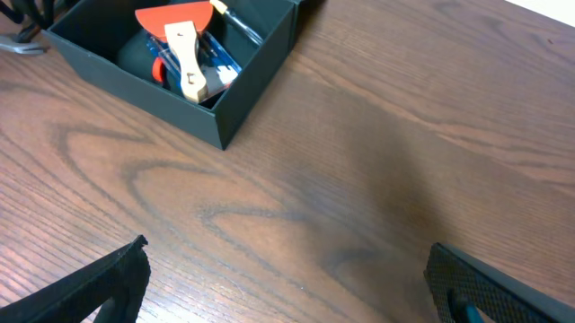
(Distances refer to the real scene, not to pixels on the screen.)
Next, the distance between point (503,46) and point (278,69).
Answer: approx. 37.0 cm
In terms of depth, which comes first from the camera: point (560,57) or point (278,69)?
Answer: point (278,69)
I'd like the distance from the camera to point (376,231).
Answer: approx. 31.9 cm
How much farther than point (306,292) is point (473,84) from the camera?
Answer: approx. 13.4 cm
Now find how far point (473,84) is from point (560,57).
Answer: approx. 17.7 cm
